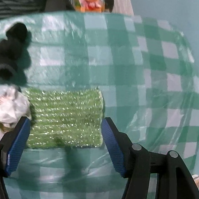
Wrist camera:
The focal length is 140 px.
farther from viewpoint the sparkly green sponge cloth near x=64, y=117 vs the surface at x=127, y=55 = the surface at x=127, y=55
the surface at x=107, y=68 depth value = 193 millimetres
the surface at x=84, y=77 camera range = 186 millimetres
